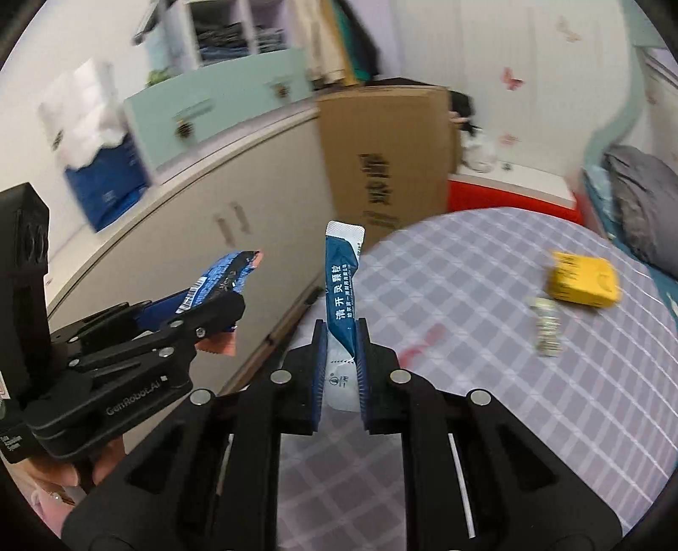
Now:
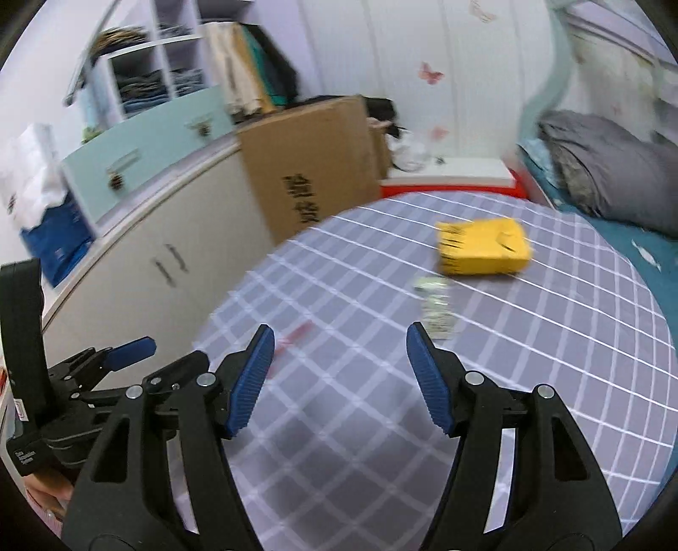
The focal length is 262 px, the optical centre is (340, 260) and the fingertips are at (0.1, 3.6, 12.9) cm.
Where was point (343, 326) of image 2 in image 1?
[474, 332]
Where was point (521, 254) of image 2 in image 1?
[613, 296]
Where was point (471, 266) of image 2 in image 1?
[577, 296]
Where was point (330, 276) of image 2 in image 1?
[455, 279]
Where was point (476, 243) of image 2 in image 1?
[585, 278]
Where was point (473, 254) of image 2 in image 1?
[583, 288]
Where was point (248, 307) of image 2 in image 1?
[369, 296]
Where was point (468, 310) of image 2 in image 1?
[567, 334]
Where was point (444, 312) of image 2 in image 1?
[552, 332]
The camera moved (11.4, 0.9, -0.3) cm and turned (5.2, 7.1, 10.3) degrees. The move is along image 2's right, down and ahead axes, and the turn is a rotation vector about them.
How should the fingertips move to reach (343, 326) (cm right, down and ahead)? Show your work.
Same point in image 1: (474, 332)
Lens distortion: too large to triangulate
Depth by eye ~ 24.3 cm
Right of the camera = (x - centre x) * depth / focal length = (343 - 340) * 24.3 / 262 = 0.3 cm
Down from the camera = (y - centre y) * depth / focal length = (326 - 260) * 24.3 / 262 = 6.1 cm
Offset = (right, down, depth) - fingertips = (0.3, 6.1, 24.3) - (0.1, 3.6, 12.9) = (0.2, 2.5, 11.4) cm
Would closing now pinch that exact spot? no
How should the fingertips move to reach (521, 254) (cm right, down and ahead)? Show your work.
Same point in image 1: (613, 296)
Lens distortion: too large to triangulate
Depth by eye ~ 20.0 cm
Right of the camera ~ 16.7 cm
Down from the camera ~ -0.5 cm
Offset = (right, down, depth) - fingertips = (16.7, -0.5, 20.0) - (0.1, 3.6, 12.9) = (16.6, -4.1, 7.1) cm
Would closing now pinch that exact spot? no
